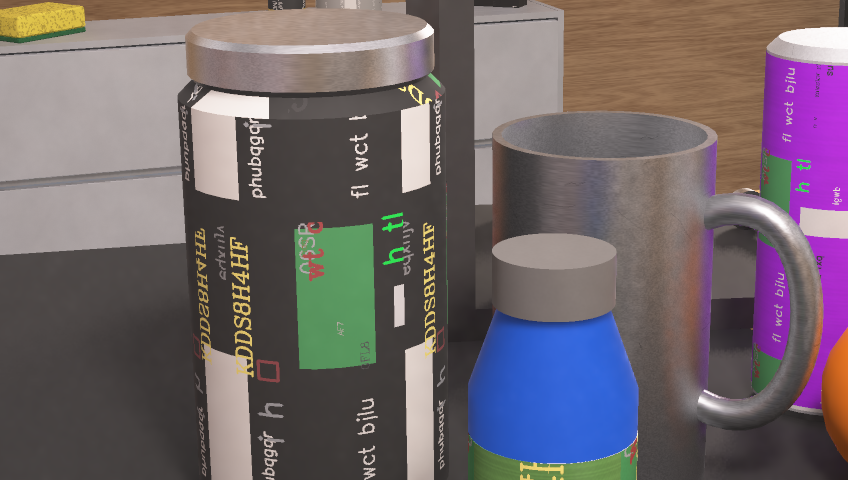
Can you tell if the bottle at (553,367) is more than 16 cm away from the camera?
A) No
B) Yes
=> B) Yes
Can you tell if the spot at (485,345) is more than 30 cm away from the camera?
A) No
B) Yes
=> B) Yes
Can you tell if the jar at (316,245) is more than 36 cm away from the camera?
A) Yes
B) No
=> A) Yes
